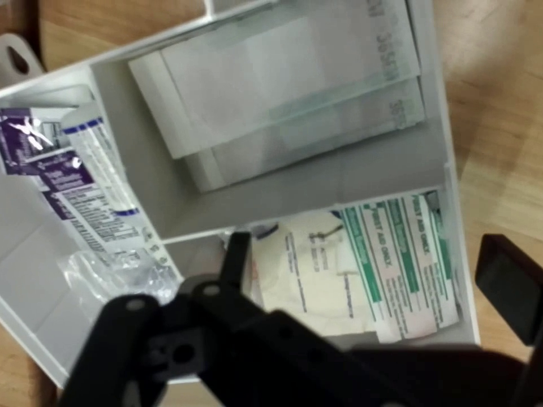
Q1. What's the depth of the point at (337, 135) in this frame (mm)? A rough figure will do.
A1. 166

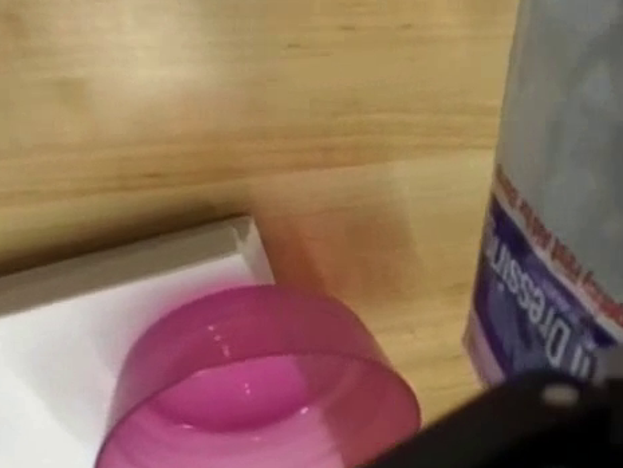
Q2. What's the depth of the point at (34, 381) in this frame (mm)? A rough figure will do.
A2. 402

